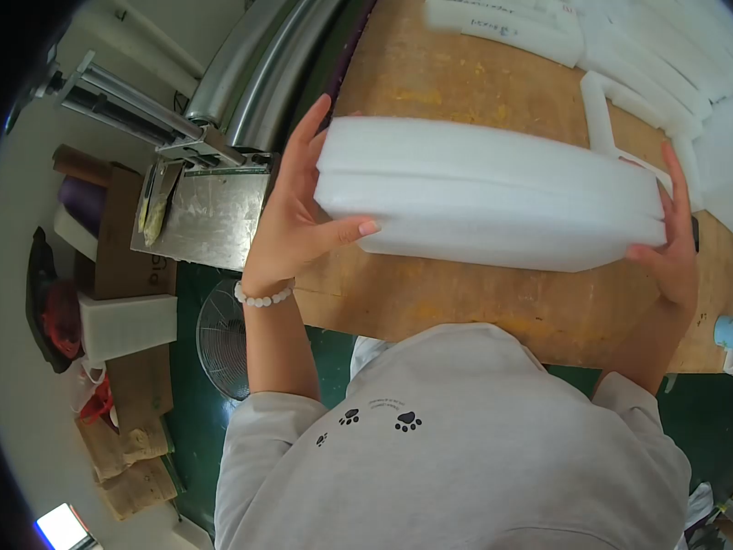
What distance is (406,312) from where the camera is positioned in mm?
378

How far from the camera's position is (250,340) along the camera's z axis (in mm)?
275

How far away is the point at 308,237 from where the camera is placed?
214 millimetres

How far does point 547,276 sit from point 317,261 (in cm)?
33.2

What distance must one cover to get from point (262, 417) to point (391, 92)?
48.8cm

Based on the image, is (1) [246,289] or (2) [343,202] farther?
(1) [246,289]

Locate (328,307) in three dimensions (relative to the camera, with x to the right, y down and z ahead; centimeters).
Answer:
(-5.5, 4.6, 39.7)

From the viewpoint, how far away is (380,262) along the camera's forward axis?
38.6 cm

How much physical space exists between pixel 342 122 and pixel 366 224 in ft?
0.275

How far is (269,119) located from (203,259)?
216 mm

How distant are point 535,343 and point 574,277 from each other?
0.380 ft

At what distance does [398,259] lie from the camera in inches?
15.04

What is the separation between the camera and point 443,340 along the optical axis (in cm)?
32.2

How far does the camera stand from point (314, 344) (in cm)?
109.5

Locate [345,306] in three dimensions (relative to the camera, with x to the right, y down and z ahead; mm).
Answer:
(-30, 43, 392)

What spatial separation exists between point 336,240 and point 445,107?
319 millimetres

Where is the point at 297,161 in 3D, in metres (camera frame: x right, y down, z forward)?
(-0.056, -0.089, 0.205)

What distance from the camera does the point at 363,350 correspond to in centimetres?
47.7

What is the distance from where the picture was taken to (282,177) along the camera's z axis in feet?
0.686
